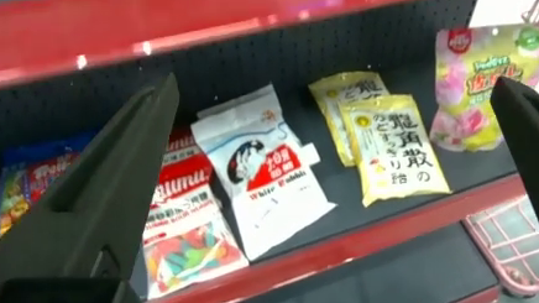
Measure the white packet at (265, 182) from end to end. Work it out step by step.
Real span ≈ 21.2 cm
Edge pixels: (226, 110), (293, 234)
Apparent span = √((293 - 226)² + (234 - 110)²) = 141 px
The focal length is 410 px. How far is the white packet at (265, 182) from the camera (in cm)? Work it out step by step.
Depth = focal length · real span / apparent span = 410 · 21.2 / 141 = 61.6 cm
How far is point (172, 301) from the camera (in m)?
0.503
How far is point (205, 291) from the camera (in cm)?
51.4
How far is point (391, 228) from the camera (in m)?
0.583
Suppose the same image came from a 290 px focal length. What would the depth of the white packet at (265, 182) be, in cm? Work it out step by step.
Depth = focal length · real span / apparent span = 290 · 21.2 / 141 = 43.6 cm
